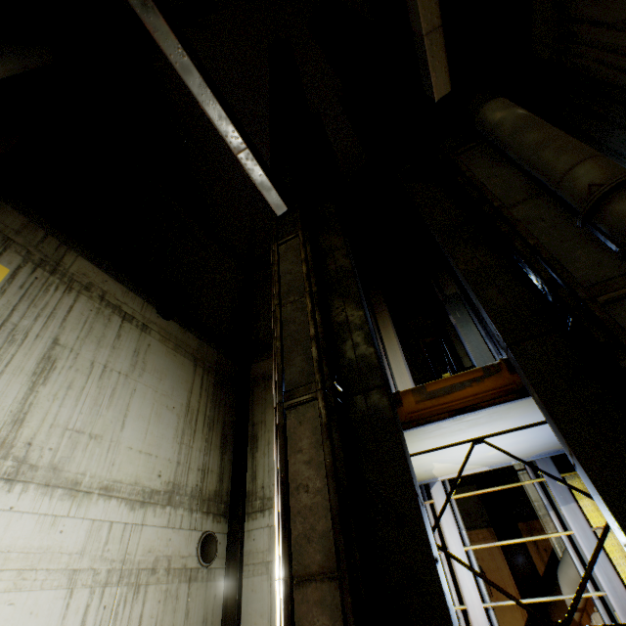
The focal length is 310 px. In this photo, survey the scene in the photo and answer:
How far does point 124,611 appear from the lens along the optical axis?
256 inches

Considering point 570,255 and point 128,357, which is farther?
point 128,357

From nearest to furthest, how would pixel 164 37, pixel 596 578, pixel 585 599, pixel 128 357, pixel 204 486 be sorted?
pixel 164 37 → pixel 596 578 → pixel 585 599 → pixel 128 357 → pixel 204 486

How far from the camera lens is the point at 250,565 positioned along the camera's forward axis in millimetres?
9031

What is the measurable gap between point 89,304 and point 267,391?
668 cm

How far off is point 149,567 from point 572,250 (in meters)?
10.00

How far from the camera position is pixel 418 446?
4113 millimetres

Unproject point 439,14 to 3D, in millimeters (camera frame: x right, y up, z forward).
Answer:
(1627, 3837, 4020)

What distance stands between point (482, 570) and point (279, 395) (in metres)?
6.97

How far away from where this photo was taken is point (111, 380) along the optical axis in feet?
26.7

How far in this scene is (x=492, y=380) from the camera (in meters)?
3.36

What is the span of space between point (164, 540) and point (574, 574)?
885 centimetres

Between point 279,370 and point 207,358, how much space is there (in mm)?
9024

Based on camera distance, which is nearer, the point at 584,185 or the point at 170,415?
the point at 584,185

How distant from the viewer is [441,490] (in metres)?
5.45

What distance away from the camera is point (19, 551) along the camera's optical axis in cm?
546

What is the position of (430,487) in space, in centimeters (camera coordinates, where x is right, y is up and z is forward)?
(209, -310, 555)

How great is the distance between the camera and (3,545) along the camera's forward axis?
17.4ft

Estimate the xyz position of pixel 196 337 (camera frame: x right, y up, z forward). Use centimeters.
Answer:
(-441, -94, 1180)

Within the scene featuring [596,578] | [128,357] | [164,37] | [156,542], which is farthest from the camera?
[128,357]

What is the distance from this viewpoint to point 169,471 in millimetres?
8680

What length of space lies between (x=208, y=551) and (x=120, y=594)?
2.60 m

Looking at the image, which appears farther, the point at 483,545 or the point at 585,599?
the point at 585,599
